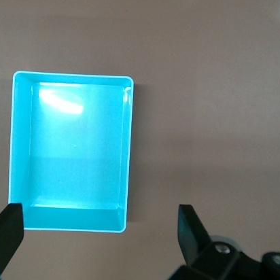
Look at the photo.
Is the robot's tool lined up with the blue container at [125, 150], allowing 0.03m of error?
nope
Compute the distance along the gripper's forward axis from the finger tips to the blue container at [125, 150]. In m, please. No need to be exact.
0.41m
